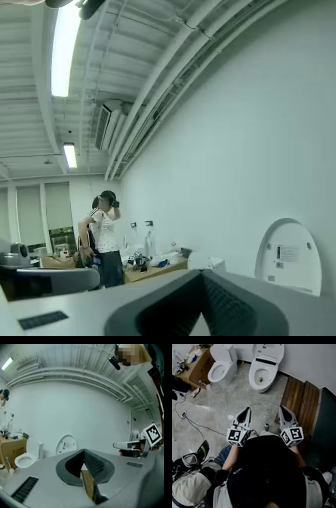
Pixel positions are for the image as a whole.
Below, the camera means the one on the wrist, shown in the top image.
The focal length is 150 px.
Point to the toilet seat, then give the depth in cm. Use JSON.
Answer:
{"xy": [289, 256], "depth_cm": 62.2}

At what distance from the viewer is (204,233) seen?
145.4 cm

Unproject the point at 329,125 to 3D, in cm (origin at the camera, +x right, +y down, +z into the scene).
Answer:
(90.2, -30.4, 57.0)

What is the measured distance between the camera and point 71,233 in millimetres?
3750

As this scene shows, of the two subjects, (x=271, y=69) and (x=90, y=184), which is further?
(x=90, y=184)

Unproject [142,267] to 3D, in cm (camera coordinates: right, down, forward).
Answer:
(-33.1, 108.3, 148.2)

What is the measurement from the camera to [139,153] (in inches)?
124.95

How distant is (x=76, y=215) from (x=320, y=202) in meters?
4.944

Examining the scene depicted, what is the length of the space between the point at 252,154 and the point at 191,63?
119.0cm

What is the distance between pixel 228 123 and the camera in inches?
50.30

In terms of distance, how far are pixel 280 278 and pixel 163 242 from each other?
1887mm

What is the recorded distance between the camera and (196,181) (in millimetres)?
1613

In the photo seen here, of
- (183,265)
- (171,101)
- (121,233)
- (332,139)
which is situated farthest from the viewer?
(121,233)

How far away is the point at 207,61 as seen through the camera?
4.400ft

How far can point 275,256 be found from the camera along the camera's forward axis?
2.282ft

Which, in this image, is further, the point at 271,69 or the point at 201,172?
the point at 201,172

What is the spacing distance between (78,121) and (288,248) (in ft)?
10.542

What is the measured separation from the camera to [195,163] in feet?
5.399
